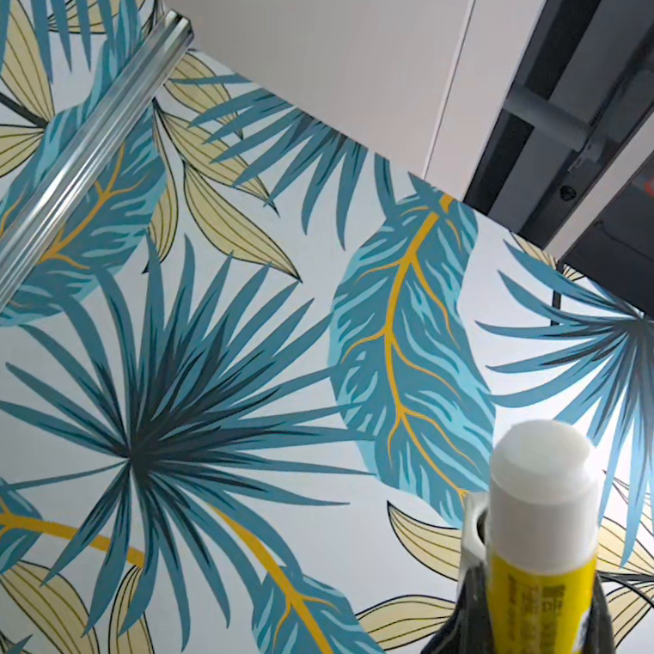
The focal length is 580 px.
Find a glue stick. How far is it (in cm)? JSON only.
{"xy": [543, 473], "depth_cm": 11.6}
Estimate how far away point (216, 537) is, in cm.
67.9
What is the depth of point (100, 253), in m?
0.735
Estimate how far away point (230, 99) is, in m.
0.780
